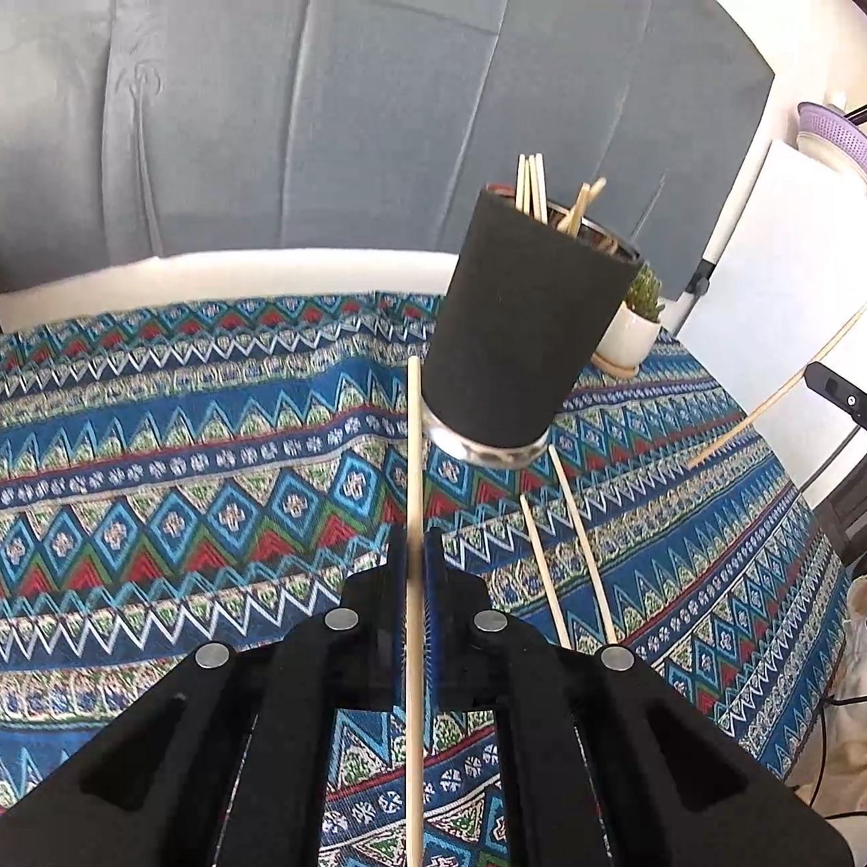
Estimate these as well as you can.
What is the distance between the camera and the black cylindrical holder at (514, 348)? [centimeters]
22.7
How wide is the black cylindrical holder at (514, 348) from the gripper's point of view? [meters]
0.097
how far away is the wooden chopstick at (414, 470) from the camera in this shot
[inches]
5.7
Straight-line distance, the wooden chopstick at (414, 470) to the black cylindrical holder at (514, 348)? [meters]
0.117
